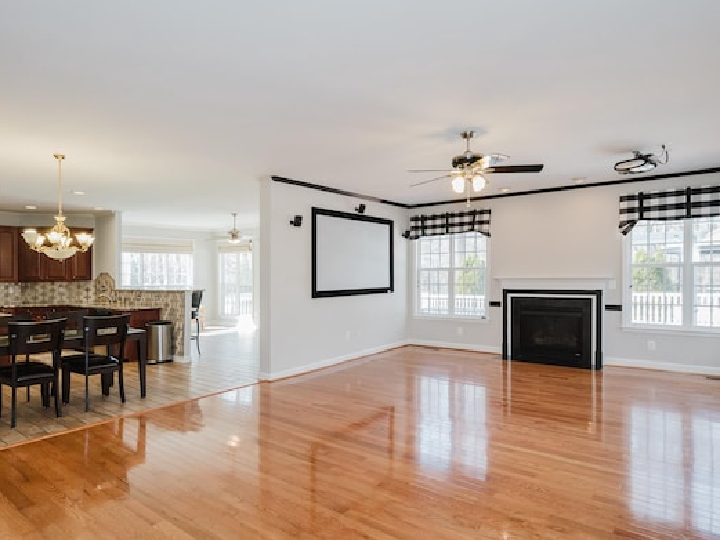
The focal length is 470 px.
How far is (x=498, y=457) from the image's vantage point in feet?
11.2

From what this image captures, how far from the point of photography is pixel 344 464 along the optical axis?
3258 millimetres

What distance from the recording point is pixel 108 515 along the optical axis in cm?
251

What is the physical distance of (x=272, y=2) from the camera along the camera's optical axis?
213 centimetres

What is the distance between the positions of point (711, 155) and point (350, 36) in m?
4.64

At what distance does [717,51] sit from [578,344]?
15.1ft

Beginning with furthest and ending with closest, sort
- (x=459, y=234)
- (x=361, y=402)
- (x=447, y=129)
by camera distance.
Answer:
(x=459, y=234), (x=361, y=402), (x=447, y=129)

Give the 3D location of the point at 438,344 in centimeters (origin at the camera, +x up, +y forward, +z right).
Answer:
(-126, 811, 133)

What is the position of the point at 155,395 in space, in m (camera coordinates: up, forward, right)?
(-1.34, 4.98, -2.19)

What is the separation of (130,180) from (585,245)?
20.3 feet

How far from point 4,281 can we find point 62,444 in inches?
245

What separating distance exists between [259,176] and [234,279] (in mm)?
6678

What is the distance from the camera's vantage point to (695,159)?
537 centimetres

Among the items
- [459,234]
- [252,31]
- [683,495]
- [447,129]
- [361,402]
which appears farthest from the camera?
[459,234]

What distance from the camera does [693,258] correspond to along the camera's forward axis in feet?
20.0

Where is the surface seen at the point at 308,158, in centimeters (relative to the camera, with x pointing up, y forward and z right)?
(118, 497, -54)

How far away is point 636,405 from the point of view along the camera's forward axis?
472 cm

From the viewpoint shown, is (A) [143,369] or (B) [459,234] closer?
(A) [143,369]

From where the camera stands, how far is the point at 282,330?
19.3 ft

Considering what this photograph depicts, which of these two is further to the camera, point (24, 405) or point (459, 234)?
point (459, 234)

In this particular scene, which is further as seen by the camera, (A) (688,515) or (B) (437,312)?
(B) (437,312)

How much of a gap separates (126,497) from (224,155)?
326cm

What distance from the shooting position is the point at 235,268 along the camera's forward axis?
39.4 feet
